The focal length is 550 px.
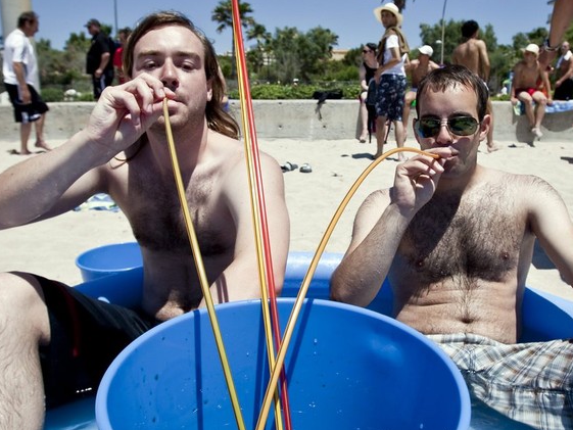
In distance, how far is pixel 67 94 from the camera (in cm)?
1924

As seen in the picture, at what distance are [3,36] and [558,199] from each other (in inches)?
400

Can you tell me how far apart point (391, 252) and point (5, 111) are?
8284 mm

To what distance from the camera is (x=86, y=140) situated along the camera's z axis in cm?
151

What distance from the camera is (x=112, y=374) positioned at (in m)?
1.12

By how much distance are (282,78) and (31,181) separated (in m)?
41.4

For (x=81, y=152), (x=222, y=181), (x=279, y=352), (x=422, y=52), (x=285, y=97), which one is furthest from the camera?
(x=285, y=97)

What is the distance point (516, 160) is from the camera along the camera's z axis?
7019 mm

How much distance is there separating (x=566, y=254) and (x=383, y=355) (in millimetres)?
765

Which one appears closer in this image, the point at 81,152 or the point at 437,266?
the point at 81,152

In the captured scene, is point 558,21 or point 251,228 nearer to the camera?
point 251,228

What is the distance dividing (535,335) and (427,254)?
589 millimetres

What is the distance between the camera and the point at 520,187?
1.93 meters

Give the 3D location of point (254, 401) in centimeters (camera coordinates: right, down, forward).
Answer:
(-9, 52, 152)

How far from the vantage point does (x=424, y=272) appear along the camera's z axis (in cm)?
200

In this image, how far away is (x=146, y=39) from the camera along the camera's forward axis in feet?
6.17

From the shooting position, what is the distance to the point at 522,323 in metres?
2.14

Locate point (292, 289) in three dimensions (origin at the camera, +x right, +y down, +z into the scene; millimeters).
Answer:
(30, 351, 2596)

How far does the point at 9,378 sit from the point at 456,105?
153 centimetres

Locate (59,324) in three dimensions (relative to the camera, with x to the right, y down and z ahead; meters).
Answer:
(-0.64, 0.31, 1.58)

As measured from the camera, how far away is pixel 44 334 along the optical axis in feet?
5.08

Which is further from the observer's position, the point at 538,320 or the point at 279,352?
the point at 538,320

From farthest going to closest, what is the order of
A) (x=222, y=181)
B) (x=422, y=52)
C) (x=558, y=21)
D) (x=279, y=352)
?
(x=422, y=52) > (x=558, y=21) > (x=222, y=181) > (x=279, y=352)
